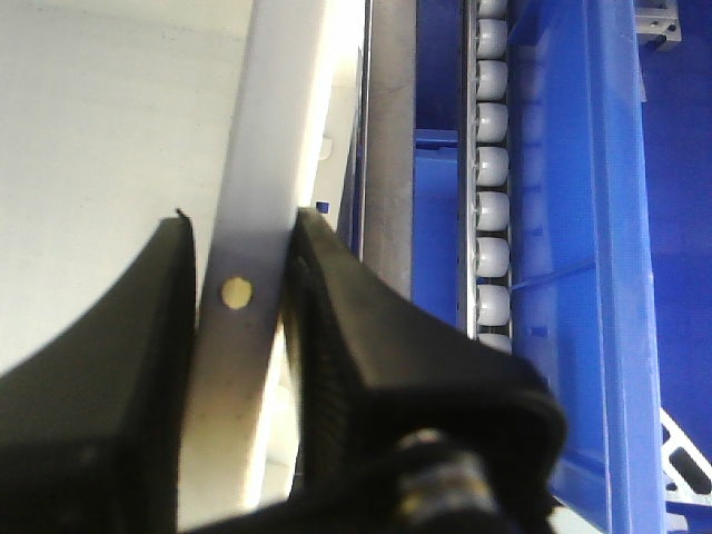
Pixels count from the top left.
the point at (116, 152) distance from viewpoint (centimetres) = 31
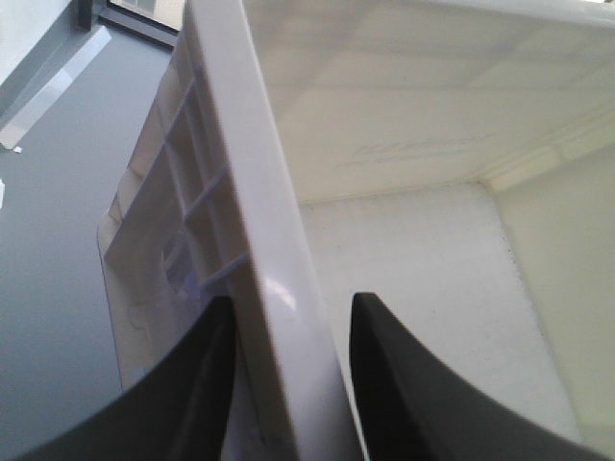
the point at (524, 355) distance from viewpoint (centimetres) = 41
